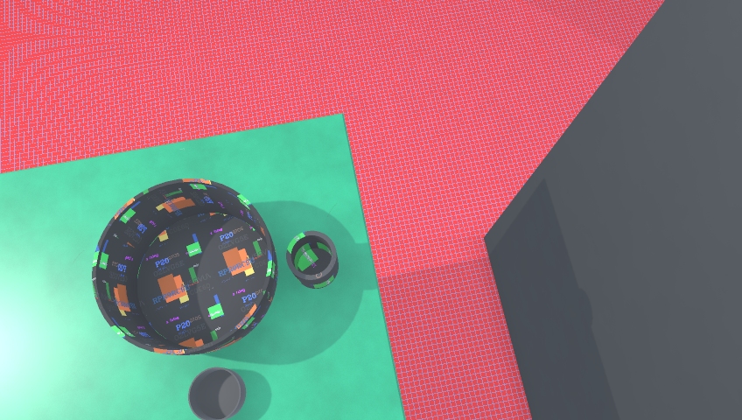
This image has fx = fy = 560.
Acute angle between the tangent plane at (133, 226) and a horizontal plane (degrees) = 86
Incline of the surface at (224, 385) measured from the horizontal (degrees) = 0
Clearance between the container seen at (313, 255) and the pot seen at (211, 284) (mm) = 10
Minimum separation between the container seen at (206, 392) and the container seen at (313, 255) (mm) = 106
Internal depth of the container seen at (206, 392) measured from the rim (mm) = 23
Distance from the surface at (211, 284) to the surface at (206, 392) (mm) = 105
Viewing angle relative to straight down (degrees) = 18
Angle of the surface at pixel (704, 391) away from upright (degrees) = 0
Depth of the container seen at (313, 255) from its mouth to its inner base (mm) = 50
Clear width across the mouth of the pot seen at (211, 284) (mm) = 154
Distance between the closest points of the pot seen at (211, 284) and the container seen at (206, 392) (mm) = 14
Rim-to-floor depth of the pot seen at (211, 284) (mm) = 76
